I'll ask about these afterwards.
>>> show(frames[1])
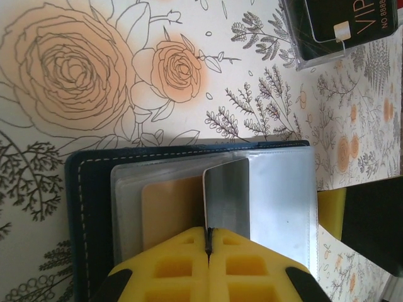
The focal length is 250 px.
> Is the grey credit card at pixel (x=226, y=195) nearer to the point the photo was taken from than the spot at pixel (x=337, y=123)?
yes
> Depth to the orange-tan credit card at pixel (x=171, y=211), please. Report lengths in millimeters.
Looks like 97mm.
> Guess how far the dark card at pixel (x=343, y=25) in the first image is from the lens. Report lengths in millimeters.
155mm or so.
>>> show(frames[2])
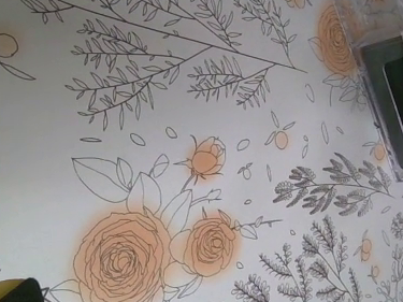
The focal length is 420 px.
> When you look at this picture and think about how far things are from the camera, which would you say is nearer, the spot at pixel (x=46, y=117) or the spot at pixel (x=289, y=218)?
I'd say the spot at pixel (x=46, y=117).
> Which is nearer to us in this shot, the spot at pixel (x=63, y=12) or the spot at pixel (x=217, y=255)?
Looks like the spot at pixel (x=63, y=12).
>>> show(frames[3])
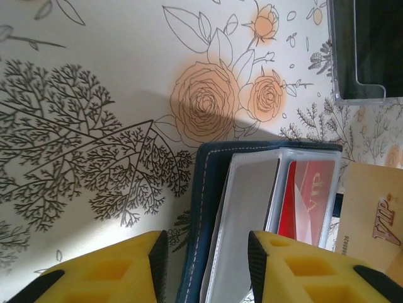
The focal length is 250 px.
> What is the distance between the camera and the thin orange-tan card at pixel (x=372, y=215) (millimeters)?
168mm or so.
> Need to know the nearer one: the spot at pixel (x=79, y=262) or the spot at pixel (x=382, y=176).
Going with the spot at pixel (x=79, y=262).
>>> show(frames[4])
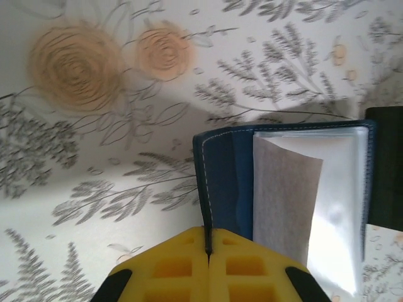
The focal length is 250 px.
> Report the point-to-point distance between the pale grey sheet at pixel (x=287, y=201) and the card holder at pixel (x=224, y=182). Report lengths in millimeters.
It's about 32mm.
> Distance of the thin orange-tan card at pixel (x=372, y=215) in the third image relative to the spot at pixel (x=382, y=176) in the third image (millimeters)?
About 27mm.
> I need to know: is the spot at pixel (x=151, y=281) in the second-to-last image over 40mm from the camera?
yes
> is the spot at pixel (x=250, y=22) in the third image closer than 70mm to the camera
no
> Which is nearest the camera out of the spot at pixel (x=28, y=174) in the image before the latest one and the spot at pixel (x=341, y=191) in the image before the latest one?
The spot at pixel (x=28, y=174) in the image before the latest one, I think.
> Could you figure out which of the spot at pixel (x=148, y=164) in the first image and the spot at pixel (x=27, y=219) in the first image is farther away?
The spot at pixel (x=148, y=164) in the first image lies farther out.
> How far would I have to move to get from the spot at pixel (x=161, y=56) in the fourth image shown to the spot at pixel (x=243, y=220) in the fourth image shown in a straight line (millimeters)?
Around 99mm.
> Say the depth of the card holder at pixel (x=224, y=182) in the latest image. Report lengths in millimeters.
Roughly 128mm.
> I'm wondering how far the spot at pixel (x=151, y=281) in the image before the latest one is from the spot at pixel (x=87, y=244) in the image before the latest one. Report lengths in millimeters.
Around 45mm.
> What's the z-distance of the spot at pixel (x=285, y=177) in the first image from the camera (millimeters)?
Maybe 155mm.
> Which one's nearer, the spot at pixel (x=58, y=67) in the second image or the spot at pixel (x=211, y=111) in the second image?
It looks like the spot at pixel (x=58, y=67) in the second image is nearer.
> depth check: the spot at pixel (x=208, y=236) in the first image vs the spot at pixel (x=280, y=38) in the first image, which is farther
My answer is the spot at pixel (x=280, y=38) in the first image.
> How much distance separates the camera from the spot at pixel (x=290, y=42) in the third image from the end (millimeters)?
The camera is 217mm from the spot at pixel (x=290, y=42) in the third image from the end.
